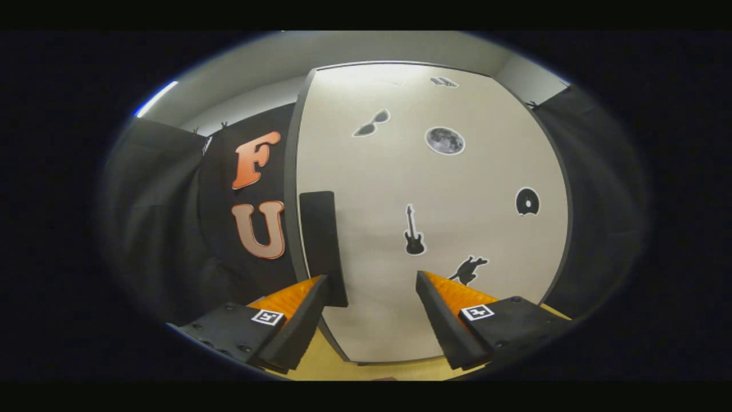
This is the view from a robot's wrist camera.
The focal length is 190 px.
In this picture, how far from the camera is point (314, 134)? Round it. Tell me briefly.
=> 0.27 metres.
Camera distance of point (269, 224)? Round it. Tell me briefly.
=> About 0.74 metres.
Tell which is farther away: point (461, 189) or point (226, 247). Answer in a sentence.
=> It's point (226, 247).
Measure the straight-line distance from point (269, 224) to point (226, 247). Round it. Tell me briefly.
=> roughly 0.36 metres
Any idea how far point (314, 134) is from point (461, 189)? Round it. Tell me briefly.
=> Around 0.24 metres, point to point.
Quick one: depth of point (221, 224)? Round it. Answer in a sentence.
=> I'd estimate 0.76 metres.
